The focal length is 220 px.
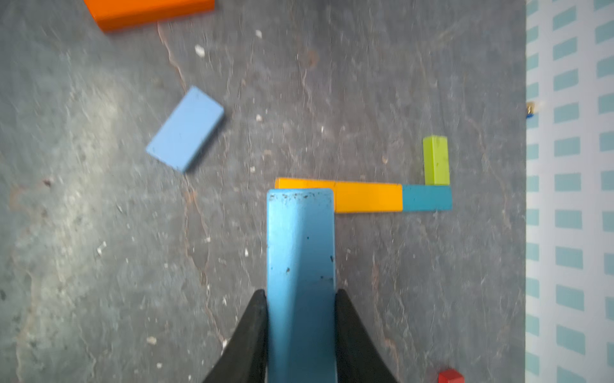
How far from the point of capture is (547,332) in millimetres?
378

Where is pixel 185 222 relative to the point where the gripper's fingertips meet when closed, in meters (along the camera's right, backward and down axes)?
(-0.097, -0.082, -0.022)

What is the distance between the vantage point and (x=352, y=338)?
0.219 feet

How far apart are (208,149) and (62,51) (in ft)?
0.374

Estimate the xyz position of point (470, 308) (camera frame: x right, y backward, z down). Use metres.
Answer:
(0.246, -0.311, 0.167)

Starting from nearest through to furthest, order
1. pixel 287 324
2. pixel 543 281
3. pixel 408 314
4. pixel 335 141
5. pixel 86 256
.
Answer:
1. pixel 287 324
2. pixel 86 256
3. pixel 335 141
4. pixel 408 314
5. pixel 543 281

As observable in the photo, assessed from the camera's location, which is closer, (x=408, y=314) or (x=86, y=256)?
(x=86, y=256)

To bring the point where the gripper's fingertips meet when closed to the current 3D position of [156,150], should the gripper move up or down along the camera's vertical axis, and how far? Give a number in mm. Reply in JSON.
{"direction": "up", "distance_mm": 75}

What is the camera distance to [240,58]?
0.203 m

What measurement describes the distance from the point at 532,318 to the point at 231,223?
22.31 inches

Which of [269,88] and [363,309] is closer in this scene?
[269,88]

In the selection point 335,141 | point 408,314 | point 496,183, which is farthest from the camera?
point 496,183

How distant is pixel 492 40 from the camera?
1.247ft

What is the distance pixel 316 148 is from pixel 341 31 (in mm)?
137

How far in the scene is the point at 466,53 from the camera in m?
0.346

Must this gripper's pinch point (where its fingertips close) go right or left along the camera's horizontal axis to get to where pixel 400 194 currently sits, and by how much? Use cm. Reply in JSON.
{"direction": "right", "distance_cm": 11.5}

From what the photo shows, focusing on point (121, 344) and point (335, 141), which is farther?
point (335, 141)

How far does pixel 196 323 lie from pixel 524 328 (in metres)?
0.514

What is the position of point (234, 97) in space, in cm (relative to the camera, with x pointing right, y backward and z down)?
(-6.2, -19.9, -7.6)

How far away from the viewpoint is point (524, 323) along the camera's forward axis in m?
0.363

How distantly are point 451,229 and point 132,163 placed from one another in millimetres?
379

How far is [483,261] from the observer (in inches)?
12.99

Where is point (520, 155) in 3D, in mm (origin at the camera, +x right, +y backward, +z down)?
(402, -393, -51)

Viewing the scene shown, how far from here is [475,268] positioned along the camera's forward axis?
321mm

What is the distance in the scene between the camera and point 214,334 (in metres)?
0.180

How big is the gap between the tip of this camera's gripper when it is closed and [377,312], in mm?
194

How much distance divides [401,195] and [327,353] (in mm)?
207
